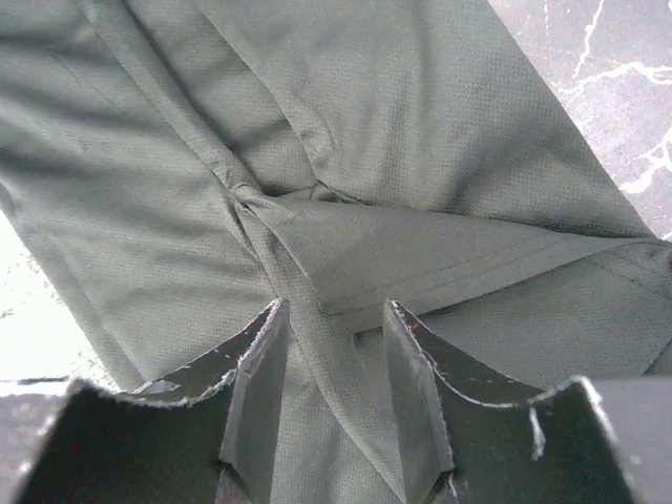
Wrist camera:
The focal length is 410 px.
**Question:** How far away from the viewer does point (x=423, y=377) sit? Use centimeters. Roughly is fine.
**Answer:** 8 centimeters

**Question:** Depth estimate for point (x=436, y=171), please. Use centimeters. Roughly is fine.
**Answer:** 17 centimeters

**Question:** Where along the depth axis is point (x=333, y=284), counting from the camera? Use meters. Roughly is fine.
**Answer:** 0.16 meters

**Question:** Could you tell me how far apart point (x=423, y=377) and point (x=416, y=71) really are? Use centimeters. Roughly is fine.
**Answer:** 13 centimeters

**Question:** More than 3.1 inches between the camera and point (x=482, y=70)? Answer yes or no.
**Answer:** yes

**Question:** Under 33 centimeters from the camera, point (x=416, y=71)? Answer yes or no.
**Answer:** yes

